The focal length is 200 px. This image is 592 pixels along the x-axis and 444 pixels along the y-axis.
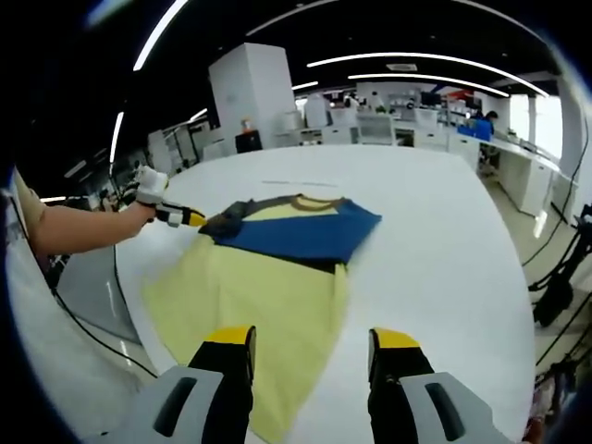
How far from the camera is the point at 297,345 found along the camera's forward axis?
182 mm

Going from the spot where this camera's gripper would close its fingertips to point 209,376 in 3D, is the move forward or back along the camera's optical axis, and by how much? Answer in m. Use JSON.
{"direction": "back", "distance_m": 0.074}

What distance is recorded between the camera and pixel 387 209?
36.7cm

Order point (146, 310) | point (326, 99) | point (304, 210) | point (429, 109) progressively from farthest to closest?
point (326, 99) → point (429, 109) → point (304, 210) → point (146, 310)

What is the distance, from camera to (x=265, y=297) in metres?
0.243

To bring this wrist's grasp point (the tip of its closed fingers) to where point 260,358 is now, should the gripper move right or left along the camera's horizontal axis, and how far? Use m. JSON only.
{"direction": "left", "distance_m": 0.058}

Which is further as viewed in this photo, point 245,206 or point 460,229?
point 245,206

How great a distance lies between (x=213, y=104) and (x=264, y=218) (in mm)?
4122

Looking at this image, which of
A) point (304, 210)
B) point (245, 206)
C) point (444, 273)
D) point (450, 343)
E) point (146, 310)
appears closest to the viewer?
point (450, 343)

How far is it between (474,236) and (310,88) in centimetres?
593.6

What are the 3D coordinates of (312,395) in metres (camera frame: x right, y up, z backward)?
(0.007, -0.147, -0.137)

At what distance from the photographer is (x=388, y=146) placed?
2.743 ft

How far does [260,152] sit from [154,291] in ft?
3.893

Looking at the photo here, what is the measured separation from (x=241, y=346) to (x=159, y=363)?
0.229 metres

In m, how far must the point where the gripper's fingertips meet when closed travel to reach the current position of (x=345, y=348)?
0.078

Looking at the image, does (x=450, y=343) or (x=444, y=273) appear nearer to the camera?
(x=450, y=343)

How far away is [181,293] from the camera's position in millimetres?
273

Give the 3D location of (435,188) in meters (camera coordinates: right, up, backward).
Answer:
(0.335, 0.123, -0.414)

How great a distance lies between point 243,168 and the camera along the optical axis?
36.11 inches

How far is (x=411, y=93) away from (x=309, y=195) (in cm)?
605.0

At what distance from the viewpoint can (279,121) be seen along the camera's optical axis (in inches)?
118.88

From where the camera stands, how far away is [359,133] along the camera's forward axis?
2.093m

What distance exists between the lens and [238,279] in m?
0.278

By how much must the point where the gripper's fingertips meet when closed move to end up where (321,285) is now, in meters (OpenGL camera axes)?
(0.010, -0.008, -0.116)

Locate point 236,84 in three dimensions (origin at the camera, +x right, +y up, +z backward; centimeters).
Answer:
(-120.1, 265.8, -253.5)

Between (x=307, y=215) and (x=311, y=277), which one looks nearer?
(x=311, y=277)

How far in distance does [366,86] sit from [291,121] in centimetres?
377.9
